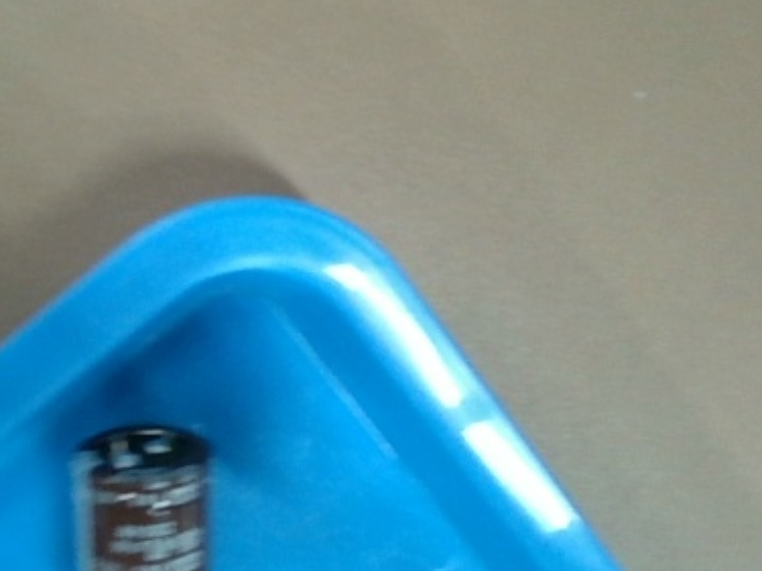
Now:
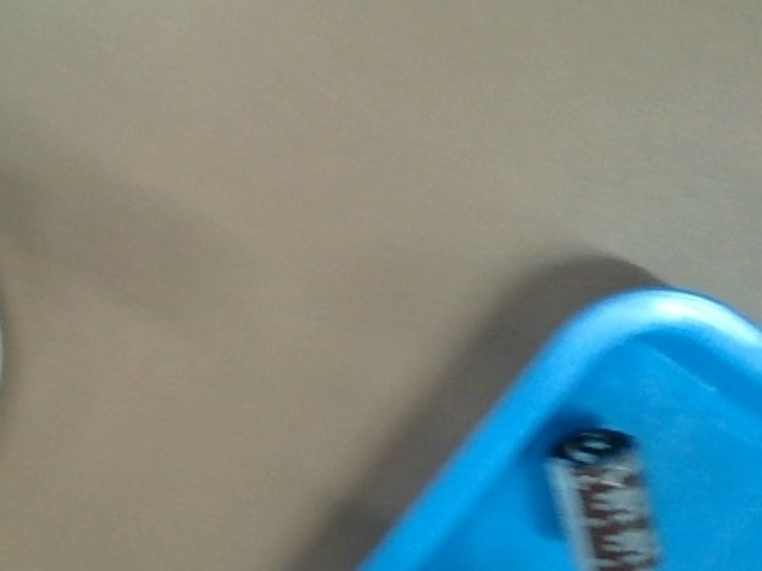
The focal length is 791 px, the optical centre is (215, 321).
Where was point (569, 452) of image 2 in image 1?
[113, 450]
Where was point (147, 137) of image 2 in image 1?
out of view
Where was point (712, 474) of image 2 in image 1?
[319, 527]
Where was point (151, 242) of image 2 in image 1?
out of view
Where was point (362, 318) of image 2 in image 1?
out of view
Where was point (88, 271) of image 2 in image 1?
out of view
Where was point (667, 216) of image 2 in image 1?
[350, 118]
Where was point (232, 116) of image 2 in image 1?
out of view
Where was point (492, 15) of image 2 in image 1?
out of view
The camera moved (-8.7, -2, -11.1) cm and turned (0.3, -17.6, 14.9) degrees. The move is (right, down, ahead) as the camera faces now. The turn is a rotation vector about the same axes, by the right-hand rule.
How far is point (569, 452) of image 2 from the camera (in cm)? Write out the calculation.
Same point in image 1: (113, 450)
Lens distortion: small
Without the rotation = (113, 450) rotated by (-0.3, 17.6, -14.9) degrees = (393, 446)
Shift in x = 393 − 569 = -176 px
Pixels from centre = 393 − 215 = 178 px
Depth = (focal length × move right − pixels from centre × move ahead) / shift = (791 × (-8.7) − 178 × (-11.1)) / (-176) = (-6881.7 − (-1975.8)) / (-176) = -4905.9 / (-176) = 27.9 cm
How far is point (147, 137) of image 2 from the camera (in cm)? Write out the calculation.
Same point in image 1: out of view, so can't triangulate
Estimated depth ≈ 28.7 cm
